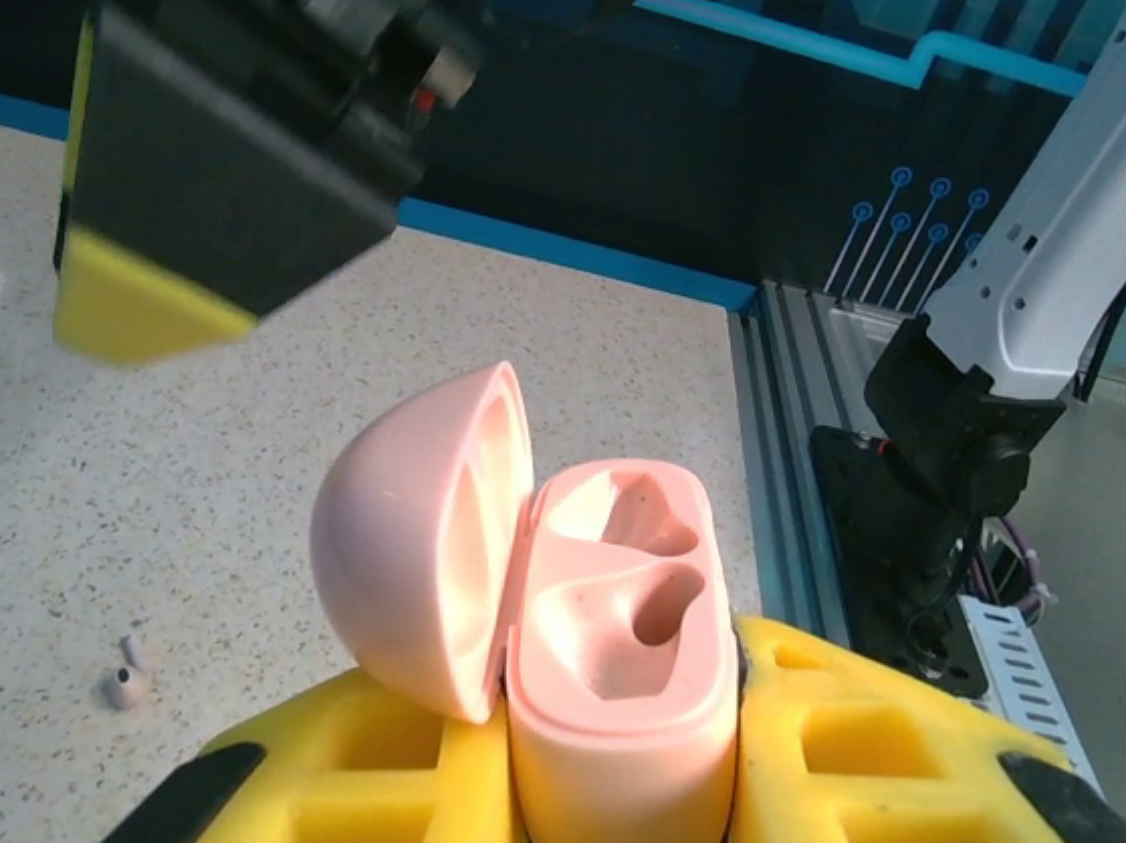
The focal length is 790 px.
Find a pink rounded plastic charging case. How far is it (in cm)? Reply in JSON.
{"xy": [618, 680], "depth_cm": 7.0}
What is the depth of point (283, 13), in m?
0.140
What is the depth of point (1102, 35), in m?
0.601
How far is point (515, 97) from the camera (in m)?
0.651
